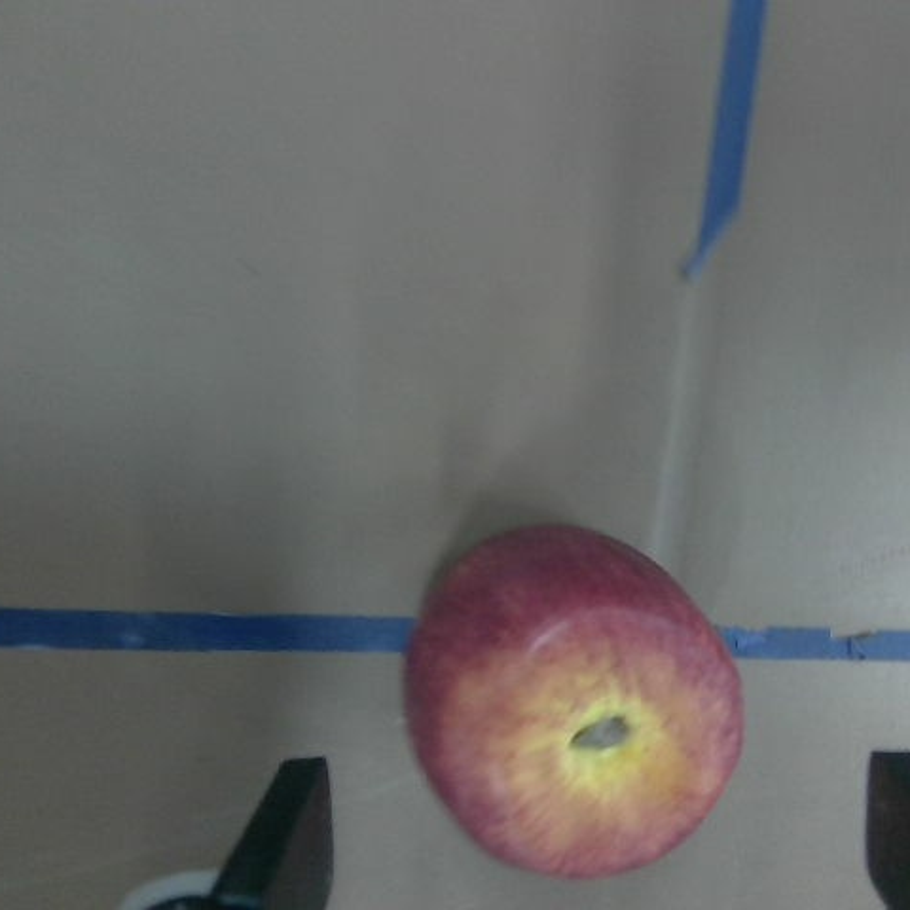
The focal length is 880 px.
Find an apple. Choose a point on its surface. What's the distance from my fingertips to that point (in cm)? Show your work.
Where the fingertips would meet: at (592, 773), depth ~ 16.0 cm
Apple: at (526, 696), depth ~ 20.8 cm
Forward = object depth - fingertip depth = 20.8 - 16.0 = 4.8 cm
Right of the fingertips ~ -1.2 cm
Down from the fingertips ~ -0.1 cm
Straight-line distance = sqrt(forward**2 + right**2 + down**2) = sqrt(4.8**2 + (-1.2)**2 + (-0.1)**2) = 4.9 cm
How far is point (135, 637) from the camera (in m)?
0.235
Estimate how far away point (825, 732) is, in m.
0.291
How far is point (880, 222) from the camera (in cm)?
26.3
